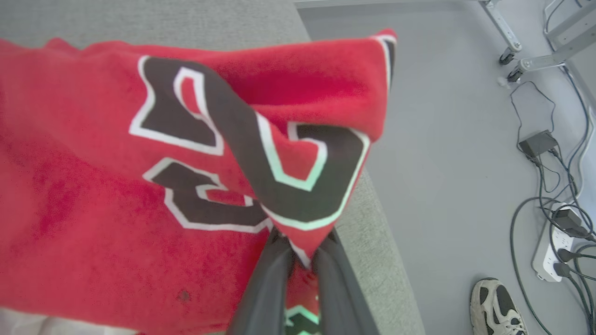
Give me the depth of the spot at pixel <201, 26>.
about 21.2 cm
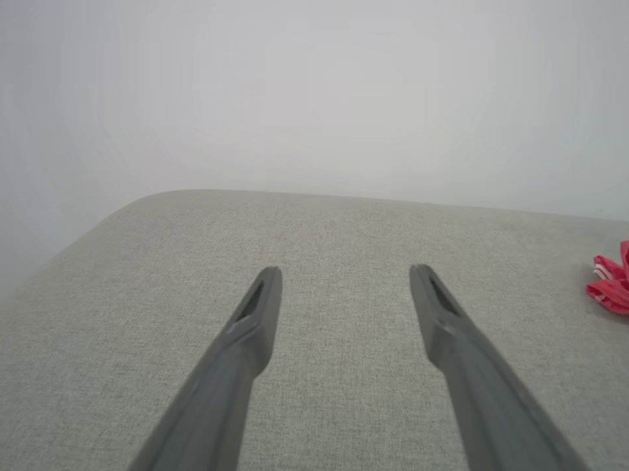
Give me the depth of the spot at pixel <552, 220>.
about 44.3 cm
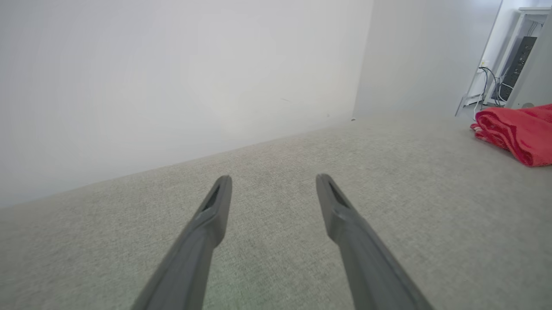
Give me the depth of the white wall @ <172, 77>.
about 37.1 cm
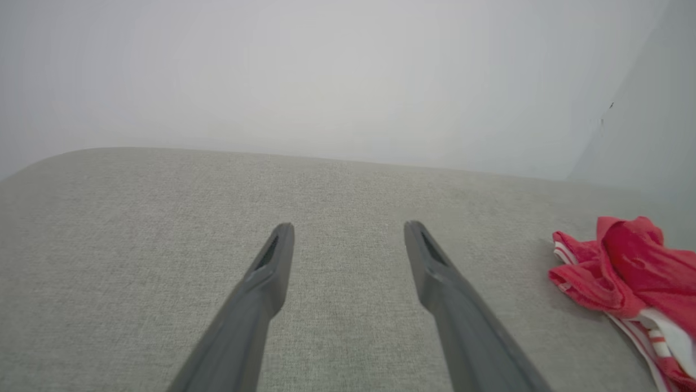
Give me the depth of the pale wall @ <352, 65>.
about 49.4 cm
